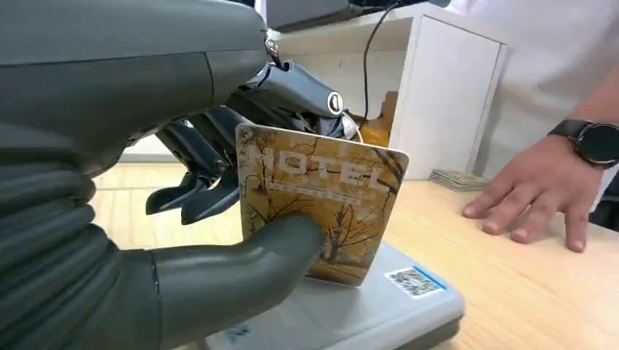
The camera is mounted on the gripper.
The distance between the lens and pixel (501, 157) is 55.4 cm.
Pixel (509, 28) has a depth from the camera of 48.7 cm.
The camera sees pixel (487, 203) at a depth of 33.5 cm.
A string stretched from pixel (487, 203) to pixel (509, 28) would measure 32.4 cm.
